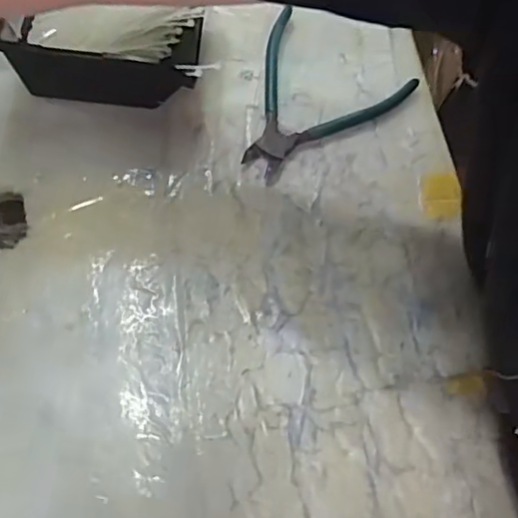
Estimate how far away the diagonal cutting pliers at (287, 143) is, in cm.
42.2
